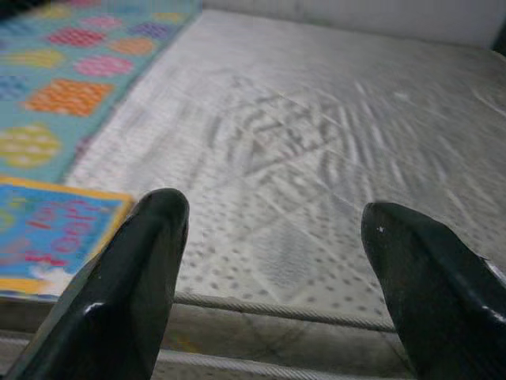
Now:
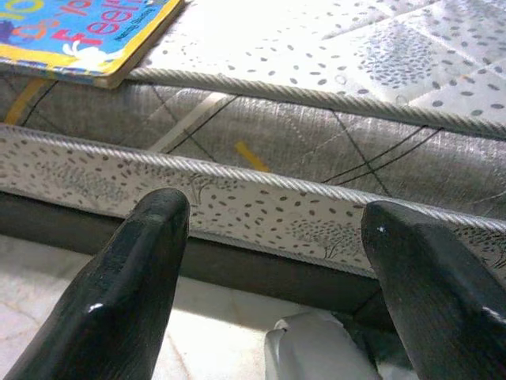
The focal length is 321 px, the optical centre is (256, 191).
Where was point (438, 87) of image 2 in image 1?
[312, 284]
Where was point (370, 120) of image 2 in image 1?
[267, 318]
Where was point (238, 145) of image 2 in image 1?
[175, 336]
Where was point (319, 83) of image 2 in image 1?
[232, 286]
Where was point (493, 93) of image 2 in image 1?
[347, 288]
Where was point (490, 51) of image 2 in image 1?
[344, 248]
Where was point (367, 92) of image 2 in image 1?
[265, 292]
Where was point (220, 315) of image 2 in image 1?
out of view
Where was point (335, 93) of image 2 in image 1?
[243, 295]
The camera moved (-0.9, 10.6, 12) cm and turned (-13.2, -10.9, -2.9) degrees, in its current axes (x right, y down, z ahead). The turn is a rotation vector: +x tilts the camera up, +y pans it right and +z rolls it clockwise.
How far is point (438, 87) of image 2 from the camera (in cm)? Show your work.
In image 1: (312, 284)
Lens distortion: small
Corrected for the turn = (312, 284) rotated by (13.2, 10.9, 2.9) degrees = (371, 214)
Disparity in y = 214 − 87 = 127 px
Pixels from centre = 214 − 191 = 23 px
Depth = (focal length × move down − pixels from centre × move ahead) ÷ disparity = (321 × 10.6 − 23 × 12) ÷ 127 = (3402.6 − 276) ÷ 127 = 3126.6 ÷ 127 = 24.6 cm
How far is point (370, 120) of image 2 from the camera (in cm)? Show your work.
In image 1: (267, 318)
Lens distortion: small
Corrected for the turn = (267, 318) rotated by (13.2, 10.9, 2.9) degrees = (322, 242)
Disparity in y = 242 − 120 = 122 px
Pixels from centre = 242 − 191 = 51 px
Depth = (focal length × move down − pixels from centre × move ahead) ÷ disparity = (321 × 10.6 − 51 × 12) ÷ 122 = (3402.6 − 612) ÷ 122 = 2790.6 ÷ 122 = 22.9 cm
